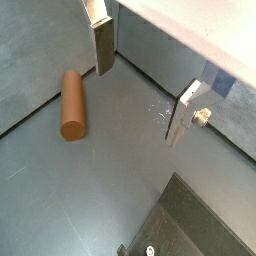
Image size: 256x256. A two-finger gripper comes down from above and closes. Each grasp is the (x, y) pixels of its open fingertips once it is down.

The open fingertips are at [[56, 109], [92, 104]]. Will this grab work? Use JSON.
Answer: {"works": true}

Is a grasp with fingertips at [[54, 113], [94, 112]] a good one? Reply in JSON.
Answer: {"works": true}

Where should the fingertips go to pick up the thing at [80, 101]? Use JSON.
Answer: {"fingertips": [[58, 110], [90, 103]]}

